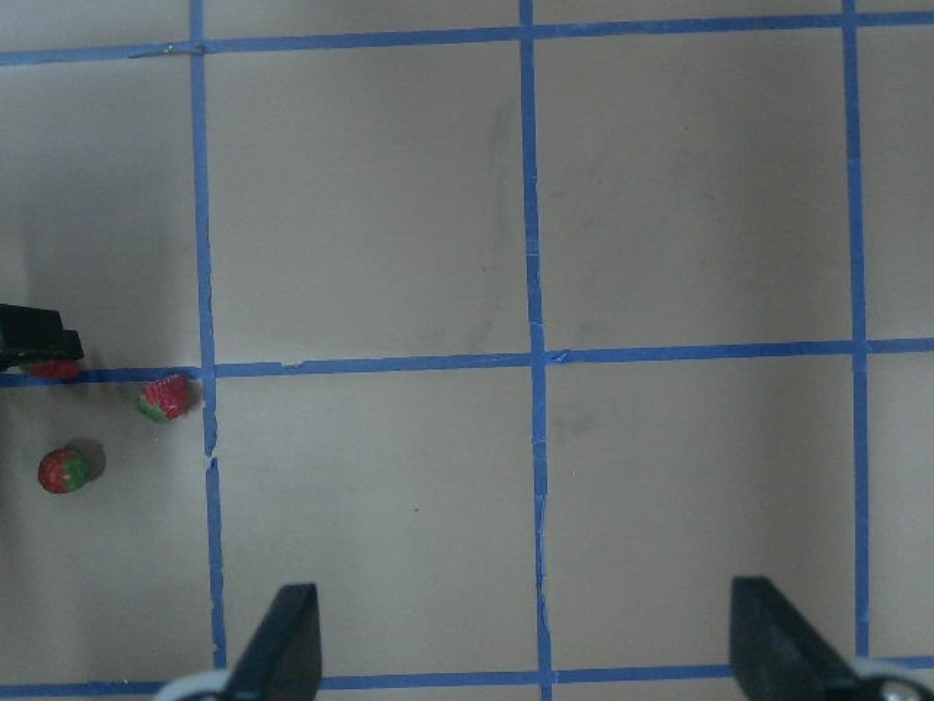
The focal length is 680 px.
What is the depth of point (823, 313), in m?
0.50
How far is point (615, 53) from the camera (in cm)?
49.2
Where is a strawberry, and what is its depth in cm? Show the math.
Pixel: (164, 397)
Edges: (162, 378), (162, 421)
Size in the image = 421 - 378 = 43 px
Real size: about 3.0 cm
Depth = focal length * real size / size in the image = 680 * 3.0 / 43 = 47.4 cm
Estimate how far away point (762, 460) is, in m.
0.50
